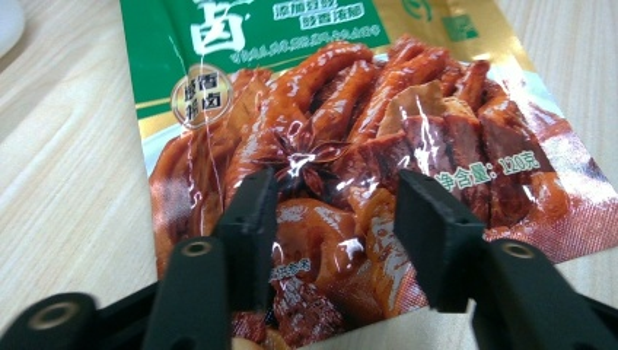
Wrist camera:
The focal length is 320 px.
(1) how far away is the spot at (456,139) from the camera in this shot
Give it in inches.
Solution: ~4.6 in
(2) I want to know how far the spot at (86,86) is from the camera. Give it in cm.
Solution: ~14.2 cm
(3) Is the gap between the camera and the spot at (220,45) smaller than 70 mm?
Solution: no
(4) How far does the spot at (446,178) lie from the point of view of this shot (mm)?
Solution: ~110 mm
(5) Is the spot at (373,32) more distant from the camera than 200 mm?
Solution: no
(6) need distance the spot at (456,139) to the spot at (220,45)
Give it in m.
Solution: ~0.102 m
